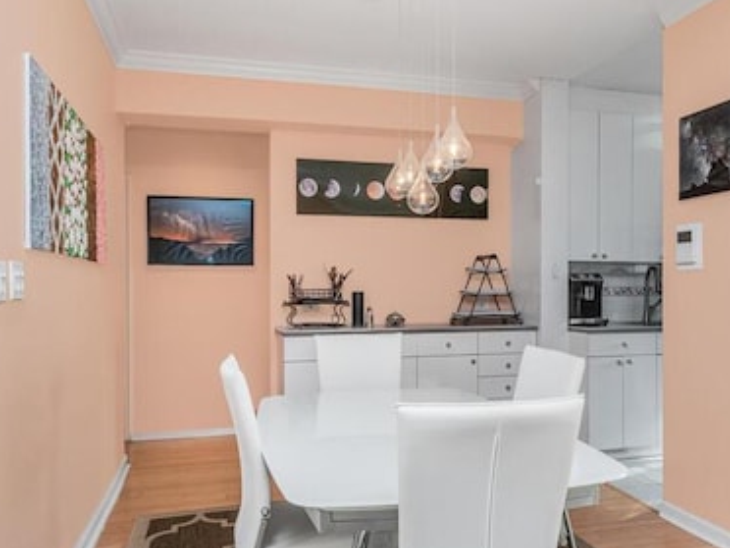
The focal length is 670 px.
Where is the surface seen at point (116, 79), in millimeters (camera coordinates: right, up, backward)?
(-1520, 1195, -4422)

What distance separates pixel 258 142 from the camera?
223 inches

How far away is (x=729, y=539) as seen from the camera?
2.84 meters

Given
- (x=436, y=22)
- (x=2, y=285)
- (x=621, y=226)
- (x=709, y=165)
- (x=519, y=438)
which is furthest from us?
(x=621, y=226)

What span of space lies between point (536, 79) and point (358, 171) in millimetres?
1426

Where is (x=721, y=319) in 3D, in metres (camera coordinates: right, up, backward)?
(1.64, -0.21, -2.94)

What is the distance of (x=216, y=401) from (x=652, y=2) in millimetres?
4159

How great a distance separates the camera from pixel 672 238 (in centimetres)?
332

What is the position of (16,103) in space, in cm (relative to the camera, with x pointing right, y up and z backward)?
(-103, 51, -216)

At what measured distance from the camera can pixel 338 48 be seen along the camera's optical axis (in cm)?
424

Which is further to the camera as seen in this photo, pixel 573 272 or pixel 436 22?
pixel 573 272

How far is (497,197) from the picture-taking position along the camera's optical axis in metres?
5.20

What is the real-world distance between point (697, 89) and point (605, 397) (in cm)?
213

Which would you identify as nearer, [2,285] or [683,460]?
[2,285]

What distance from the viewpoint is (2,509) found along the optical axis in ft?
6.47

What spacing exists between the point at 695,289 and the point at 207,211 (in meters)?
3.78

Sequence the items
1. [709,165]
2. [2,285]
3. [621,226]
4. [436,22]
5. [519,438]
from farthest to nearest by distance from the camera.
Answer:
1. [621,226]
2. [436,22]
3. [709,165]
4. [2,285]
5. [519,438]

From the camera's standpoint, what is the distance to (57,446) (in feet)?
8.71

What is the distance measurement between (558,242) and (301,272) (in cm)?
185

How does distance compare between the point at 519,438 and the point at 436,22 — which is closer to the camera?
the point at 519,438

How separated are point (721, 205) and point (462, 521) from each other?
2.34 m

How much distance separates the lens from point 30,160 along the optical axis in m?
2.27

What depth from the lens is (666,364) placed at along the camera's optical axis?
3.32m
